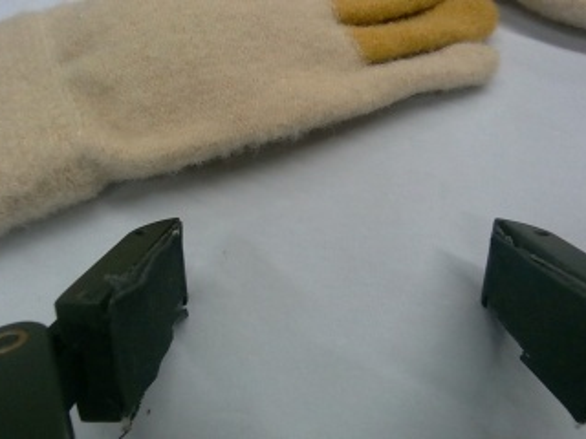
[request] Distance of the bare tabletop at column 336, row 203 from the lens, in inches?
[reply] ~4.7 in
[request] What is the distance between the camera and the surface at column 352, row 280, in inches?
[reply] ~4.3 in
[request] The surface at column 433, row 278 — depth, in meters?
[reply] ~0.109 m
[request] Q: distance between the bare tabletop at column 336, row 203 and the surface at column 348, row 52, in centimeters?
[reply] ~5.0 cm
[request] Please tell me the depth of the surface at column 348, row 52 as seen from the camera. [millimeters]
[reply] ~127 mm
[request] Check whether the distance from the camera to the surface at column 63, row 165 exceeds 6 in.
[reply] No
